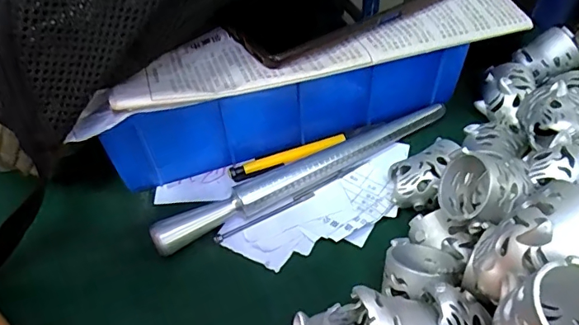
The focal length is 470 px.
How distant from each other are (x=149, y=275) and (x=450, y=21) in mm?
255

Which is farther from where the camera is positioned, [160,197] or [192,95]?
[160,197]

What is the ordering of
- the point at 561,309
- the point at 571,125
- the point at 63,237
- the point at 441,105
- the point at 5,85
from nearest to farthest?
the point at 561,309
the point at 5,85
the point at 571,125
the point at 63,237
the point at 441,105

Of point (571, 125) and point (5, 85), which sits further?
point (571, 125)

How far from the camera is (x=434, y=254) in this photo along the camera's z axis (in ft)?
0.885

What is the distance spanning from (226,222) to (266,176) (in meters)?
0.042

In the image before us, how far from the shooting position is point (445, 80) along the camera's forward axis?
1.206ft

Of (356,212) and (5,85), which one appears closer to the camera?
(5,85)

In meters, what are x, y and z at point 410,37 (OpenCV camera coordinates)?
(0.076, -0.078, 0.295)

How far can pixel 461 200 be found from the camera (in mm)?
276

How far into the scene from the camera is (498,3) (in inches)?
12.44

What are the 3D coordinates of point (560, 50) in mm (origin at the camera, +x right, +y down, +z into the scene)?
(212, -88, 369)

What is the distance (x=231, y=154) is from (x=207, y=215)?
5.8cm

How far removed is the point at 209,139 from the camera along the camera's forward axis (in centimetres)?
37.6

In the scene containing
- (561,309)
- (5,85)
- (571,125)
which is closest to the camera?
(561,309)

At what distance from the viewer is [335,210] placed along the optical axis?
327 millimetres

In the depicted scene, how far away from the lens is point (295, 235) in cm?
31.8

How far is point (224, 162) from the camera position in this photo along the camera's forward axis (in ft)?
1.169

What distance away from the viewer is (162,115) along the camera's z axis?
316 millimetres

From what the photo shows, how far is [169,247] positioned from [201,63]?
118 millimetres

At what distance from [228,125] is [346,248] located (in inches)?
4.90

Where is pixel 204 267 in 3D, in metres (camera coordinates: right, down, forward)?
(-0.056, 0.070, 0.312)

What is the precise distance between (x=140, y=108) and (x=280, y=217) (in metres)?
0.125
